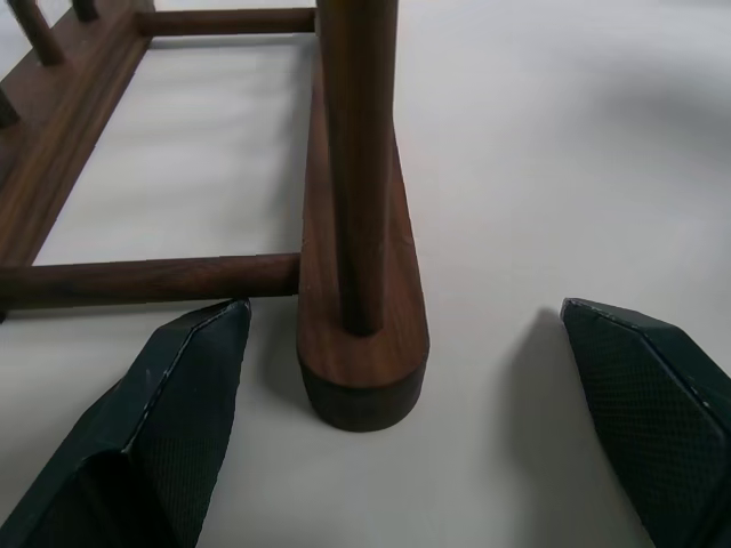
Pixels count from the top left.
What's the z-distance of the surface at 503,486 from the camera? 85mm.
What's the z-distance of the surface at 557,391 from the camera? 98mm.
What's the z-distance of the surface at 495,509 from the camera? 82mm.
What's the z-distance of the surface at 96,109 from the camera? 153mm.
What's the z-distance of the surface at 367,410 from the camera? 85mm.
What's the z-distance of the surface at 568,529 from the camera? 80mm.
